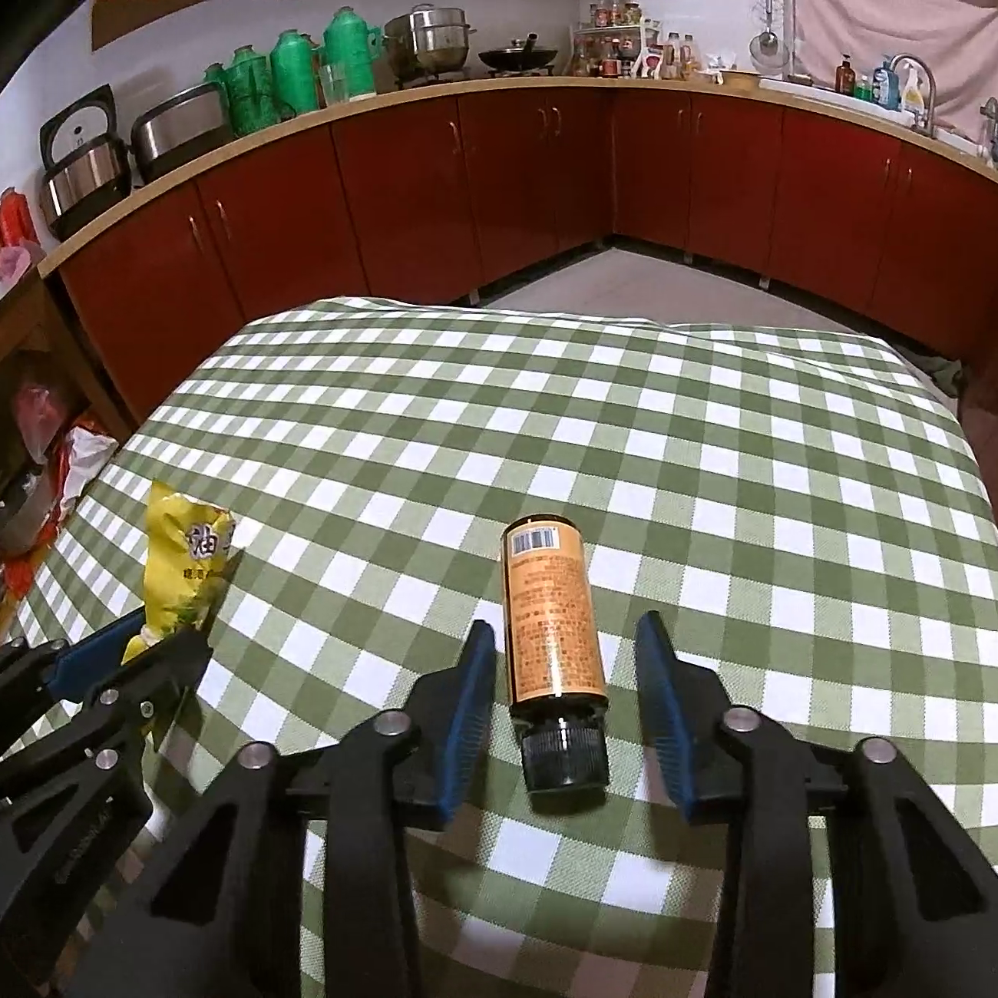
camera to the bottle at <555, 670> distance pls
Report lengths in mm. about 101 millimeters
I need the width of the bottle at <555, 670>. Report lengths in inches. about 0.9 inches
